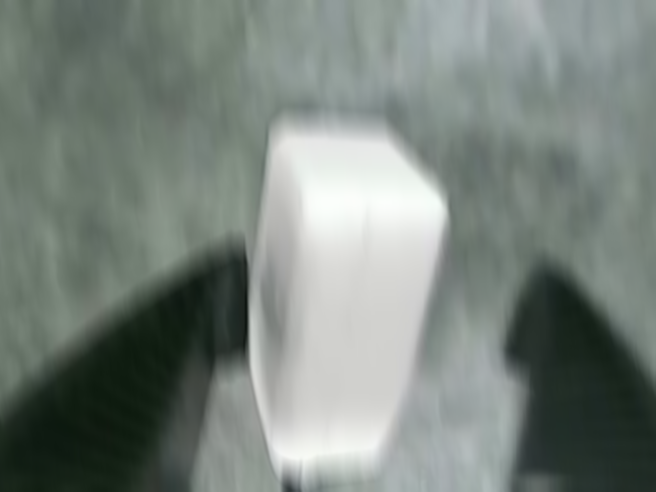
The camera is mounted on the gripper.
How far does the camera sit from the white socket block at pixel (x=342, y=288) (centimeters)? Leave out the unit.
11.0
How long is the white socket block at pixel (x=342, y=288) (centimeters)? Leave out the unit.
5.8
